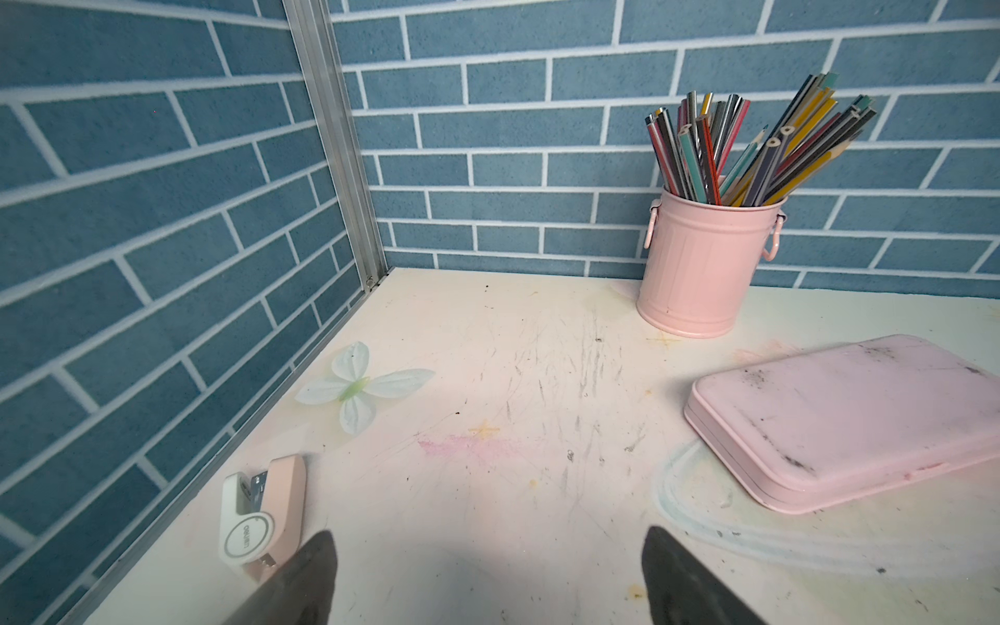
- What is the projected distance from the fingertips to the pink case at (831,426) along the approach direction (mm)? A rough figure will do. Digits only.
= 109
- how do i move the hand so it points straight at the pink pencil cup at (706,241), left/right and up/down
(Unit: mm) A rough figure will do.
= right: 188; up: 26
- does the tool need to go right to center on the pink case at (831,426)
(yes/no)
= yes
- How far forward is the pink pencil cup at (706,241), measured from the fingertips along where the gripper points (mm)? A rough figure will do. Digits only.
= 233
